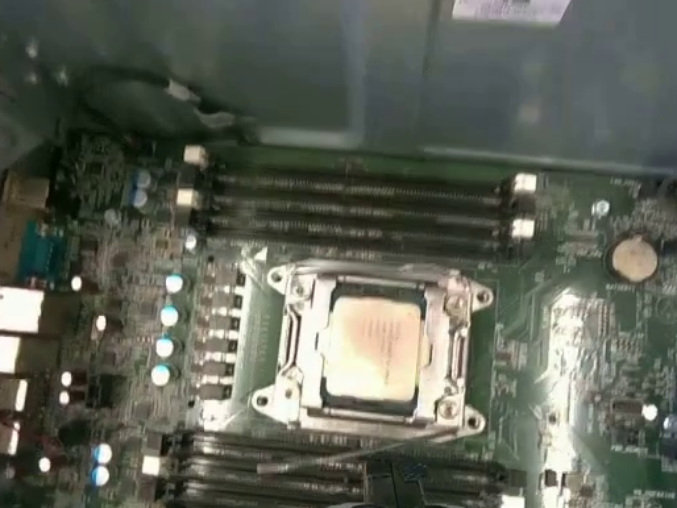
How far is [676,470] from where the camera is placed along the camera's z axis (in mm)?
223

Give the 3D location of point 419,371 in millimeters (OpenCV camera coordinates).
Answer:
(37, 53, 231)

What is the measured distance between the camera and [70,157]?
26.2cm

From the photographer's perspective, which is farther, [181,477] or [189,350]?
[189,350]

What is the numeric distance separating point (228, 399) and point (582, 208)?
7.41 inches

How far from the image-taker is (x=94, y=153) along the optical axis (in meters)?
0.26

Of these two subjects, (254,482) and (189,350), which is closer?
(254,482)

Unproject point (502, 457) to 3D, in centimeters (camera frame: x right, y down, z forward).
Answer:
(7.5, 9.3, 23.0)

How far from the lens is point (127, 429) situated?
243mm

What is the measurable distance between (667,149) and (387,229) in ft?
0.40

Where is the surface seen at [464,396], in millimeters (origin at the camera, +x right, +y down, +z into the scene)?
(57, 65, 233)

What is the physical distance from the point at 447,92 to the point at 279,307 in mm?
120

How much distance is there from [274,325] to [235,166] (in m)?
0.08

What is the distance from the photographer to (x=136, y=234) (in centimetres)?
25.5

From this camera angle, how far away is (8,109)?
0.636 feet

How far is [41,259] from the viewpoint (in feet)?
0.82

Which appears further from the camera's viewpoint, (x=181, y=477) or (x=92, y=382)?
(x=92, y=382)

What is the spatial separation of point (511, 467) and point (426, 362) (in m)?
0.06

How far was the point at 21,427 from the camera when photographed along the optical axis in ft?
0.77

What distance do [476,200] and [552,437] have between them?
0.12m

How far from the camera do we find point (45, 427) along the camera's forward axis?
23.8cm
